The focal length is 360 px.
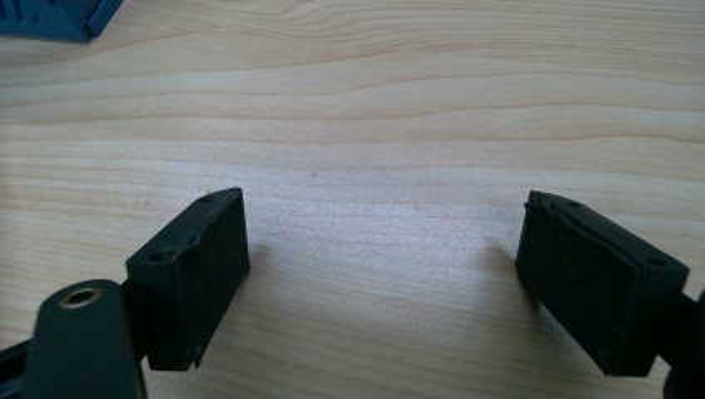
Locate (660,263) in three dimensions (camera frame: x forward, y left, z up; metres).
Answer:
(0.061, -0.052, -0.011)

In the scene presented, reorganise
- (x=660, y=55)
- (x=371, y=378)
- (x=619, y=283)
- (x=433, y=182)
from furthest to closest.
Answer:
(x=660, y=55) → (x=433, y=182) → (x=371, y=378) → (x=619, y=283)

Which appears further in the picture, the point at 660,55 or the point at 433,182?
the point at 660,55

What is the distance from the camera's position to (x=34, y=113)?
0.126m

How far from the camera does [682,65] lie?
140mm

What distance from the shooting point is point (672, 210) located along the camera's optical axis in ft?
0.365

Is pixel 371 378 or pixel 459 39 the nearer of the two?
pixel 371 378

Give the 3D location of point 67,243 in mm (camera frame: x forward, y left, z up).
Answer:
(105, 83, -13)

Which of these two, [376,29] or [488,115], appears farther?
[376,29]

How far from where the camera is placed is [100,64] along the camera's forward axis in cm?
13.8

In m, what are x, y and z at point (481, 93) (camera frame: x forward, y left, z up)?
(0.133, -0.048, 0.039)

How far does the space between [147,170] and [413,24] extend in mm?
117

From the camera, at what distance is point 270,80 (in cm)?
13.5

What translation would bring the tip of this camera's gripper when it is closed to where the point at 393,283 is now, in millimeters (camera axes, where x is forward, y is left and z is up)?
(-12, -3, -17)

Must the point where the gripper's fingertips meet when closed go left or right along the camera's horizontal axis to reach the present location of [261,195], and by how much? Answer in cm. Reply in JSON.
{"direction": "left", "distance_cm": 3.7}

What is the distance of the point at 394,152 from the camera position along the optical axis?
120mm

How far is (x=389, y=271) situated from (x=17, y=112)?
0.141 meters

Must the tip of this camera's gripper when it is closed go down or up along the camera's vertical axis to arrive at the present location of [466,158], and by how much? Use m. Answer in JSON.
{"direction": "up", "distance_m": 0.020}

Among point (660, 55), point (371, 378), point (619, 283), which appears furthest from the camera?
point (660, 55)

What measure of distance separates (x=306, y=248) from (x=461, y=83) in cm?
8.4

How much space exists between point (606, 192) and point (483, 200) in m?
0.040

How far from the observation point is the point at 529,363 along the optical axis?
0.298ft

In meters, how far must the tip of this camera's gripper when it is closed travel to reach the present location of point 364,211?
0.006

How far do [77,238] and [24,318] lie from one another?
0.076ft

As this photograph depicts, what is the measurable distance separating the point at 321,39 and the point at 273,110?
4.0cm

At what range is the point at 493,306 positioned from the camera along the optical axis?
3.83 inches

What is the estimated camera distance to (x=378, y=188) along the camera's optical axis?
0.373 feet
